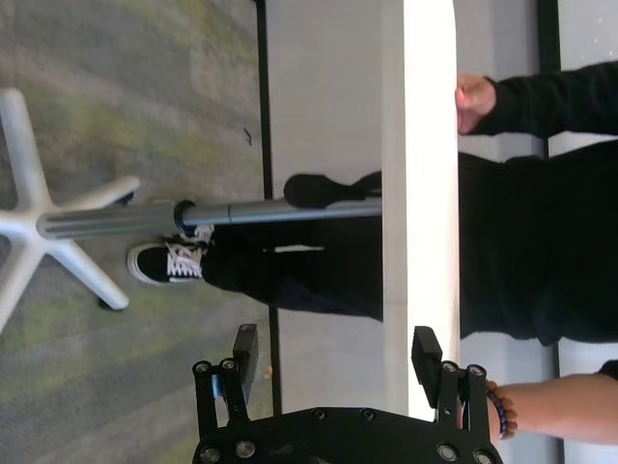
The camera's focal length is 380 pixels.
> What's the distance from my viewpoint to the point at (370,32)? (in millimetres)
1412 millimetres
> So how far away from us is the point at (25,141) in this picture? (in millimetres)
694 millimetres
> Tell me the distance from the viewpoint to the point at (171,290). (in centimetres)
110.6 centimetres
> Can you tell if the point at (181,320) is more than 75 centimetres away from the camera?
yep
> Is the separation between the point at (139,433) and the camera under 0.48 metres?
nope
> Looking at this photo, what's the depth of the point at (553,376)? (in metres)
1.129 metres
